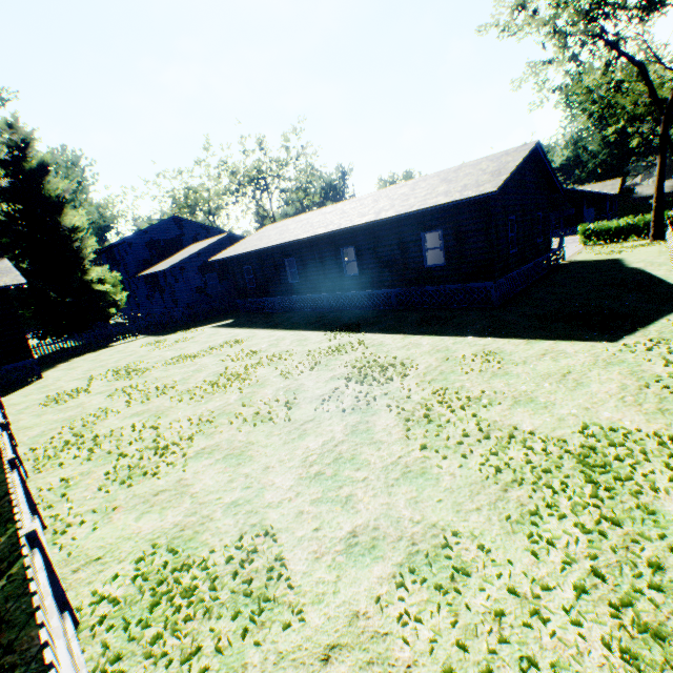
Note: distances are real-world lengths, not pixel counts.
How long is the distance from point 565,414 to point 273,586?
5278mm

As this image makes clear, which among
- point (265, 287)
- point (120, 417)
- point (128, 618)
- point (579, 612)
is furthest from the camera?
point (265, 287)

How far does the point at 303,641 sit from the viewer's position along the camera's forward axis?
10.1ft

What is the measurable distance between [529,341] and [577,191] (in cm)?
5108

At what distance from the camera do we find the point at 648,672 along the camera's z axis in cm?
242

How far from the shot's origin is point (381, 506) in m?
4.51

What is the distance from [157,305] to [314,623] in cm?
3489

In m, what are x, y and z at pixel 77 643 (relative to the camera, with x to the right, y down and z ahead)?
(-2.41, 2.85, 3.13)

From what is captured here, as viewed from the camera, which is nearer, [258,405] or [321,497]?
[321,497]

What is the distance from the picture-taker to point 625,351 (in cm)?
782

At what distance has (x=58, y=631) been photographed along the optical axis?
2406 millimetres

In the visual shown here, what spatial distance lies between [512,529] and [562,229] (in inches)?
1031

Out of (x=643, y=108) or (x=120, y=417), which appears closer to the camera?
(x=120, y=417)

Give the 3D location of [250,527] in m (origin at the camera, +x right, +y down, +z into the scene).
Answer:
(-1.16, 2.58, 4.55)

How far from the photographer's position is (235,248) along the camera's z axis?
85.6 feet

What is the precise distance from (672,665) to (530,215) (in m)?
18.8

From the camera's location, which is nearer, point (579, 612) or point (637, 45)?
point (579, 612)

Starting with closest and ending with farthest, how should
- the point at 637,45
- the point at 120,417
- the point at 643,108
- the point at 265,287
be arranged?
1. the point at 120,417
2. the point at 265,287
3. the point at 637,45
4. the point at 643,108

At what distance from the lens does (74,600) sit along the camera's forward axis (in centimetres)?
392

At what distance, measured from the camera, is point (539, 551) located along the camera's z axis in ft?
11.5

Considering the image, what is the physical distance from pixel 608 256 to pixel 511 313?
1600 cm

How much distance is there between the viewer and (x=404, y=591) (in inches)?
132

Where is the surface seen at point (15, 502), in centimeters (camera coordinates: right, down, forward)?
(-360, 186, 377)
